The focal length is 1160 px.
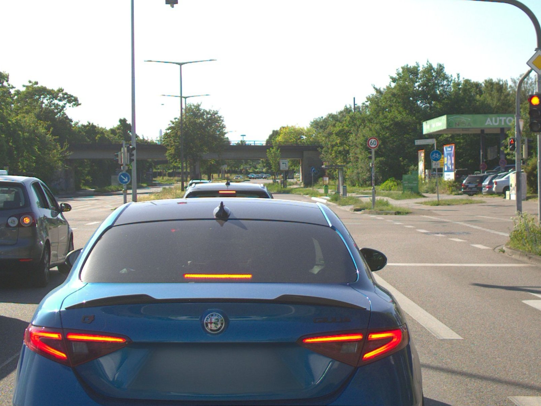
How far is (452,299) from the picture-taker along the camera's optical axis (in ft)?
50.3

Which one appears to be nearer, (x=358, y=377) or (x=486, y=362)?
(x=358, y=377)

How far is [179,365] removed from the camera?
4.44 meters

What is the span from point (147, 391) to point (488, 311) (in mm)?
9895

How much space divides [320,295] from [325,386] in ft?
1.54

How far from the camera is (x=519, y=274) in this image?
1930 centimetres

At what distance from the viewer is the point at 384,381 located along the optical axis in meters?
4.67

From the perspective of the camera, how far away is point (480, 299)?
15340 mm

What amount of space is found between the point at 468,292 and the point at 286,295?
11844 mm

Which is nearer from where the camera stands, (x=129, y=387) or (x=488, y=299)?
(x=129, y=387)

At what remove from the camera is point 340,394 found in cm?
463

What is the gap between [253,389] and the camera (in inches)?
180

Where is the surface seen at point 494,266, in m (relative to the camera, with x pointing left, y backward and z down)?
(-4.04, -20.86, 1.13)

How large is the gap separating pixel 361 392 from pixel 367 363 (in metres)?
0.11

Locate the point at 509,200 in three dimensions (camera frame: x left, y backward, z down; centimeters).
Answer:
(-1231, -5960, -11)

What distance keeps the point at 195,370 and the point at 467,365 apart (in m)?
5.45

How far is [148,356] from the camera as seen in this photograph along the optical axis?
4598 millimetres

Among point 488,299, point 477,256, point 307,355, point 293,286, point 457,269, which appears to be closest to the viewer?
point 307,355

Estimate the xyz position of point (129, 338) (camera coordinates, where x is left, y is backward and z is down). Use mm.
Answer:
(555, -4568, 532)

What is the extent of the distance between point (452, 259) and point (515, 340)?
11.3 m

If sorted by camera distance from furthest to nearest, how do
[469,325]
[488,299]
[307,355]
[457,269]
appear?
[457,269] → [488,299] → [469,325] → [307,355]

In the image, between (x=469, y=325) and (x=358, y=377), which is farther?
(x=469, y=325)

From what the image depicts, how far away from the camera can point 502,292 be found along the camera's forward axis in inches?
642
